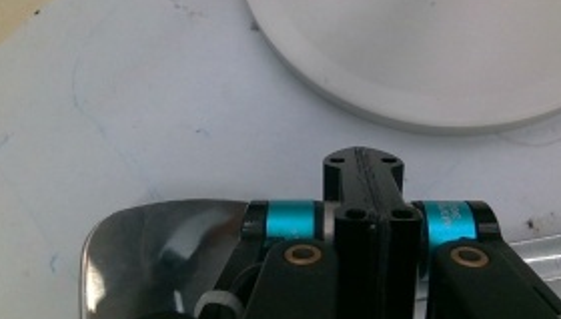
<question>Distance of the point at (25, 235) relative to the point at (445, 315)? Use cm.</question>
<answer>22.3cm</answer>
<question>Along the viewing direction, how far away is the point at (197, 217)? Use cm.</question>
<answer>17.9cm</answer>
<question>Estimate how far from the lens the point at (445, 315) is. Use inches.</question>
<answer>2.4in</answer>
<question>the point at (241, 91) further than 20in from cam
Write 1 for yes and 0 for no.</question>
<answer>0</answer>
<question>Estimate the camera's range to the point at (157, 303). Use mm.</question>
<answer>171mm</answer>
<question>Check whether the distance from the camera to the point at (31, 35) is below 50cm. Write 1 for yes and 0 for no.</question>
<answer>1</answer>
